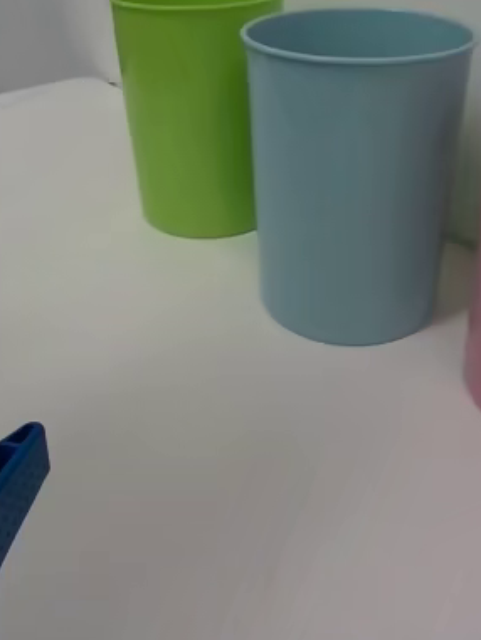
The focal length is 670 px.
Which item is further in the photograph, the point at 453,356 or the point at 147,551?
the point at 453,356

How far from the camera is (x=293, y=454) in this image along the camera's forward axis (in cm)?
42.5

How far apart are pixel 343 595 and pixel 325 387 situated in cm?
15.4

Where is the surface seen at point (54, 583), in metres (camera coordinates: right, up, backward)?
(-0.096, -0.136, -0.365)

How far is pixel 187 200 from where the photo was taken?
2.040 ft

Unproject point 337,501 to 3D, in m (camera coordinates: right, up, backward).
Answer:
(0.057, -0.105, -0.394)

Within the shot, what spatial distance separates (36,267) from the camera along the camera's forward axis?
619 mm

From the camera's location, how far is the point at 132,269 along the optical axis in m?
0.608

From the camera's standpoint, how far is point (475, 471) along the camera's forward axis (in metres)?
0.405

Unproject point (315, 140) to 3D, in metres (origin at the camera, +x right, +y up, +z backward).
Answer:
(0.048, 0.115, -0.412)

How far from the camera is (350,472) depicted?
41.0cm

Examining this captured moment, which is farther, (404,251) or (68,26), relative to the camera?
(68,26)

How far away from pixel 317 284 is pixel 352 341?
0.183 feet

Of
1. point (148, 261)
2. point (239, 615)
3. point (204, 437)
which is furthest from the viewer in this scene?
point (148, 261)

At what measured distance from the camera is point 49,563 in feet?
1.228

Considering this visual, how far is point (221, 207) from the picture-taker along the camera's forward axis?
62.3 centimetres

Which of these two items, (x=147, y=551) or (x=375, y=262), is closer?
(x=147, y=551)

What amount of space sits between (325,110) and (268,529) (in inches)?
9.81

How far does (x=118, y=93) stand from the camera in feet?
3.373

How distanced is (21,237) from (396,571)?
1.572 feet

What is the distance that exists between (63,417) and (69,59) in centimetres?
81.1

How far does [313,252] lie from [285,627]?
0.237 meters

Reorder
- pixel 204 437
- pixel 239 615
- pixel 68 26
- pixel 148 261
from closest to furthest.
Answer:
pixel 239 615, pixel 204 437, pixel 148 261, pixel 68 26
